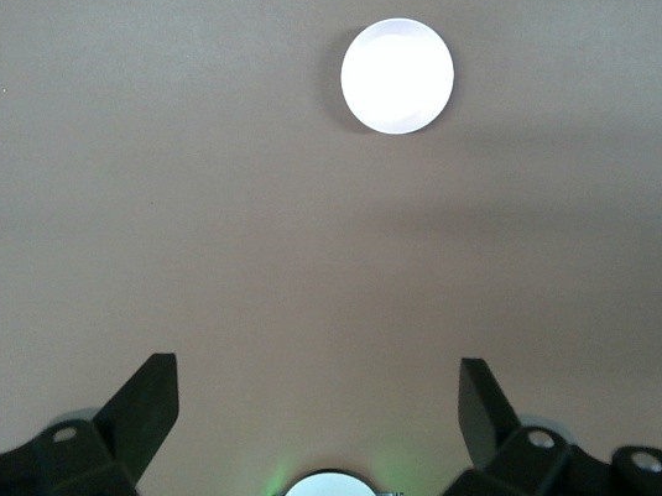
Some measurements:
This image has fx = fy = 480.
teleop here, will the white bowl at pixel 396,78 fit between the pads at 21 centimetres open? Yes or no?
yes
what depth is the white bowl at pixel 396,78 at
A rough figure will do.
54 centimetres
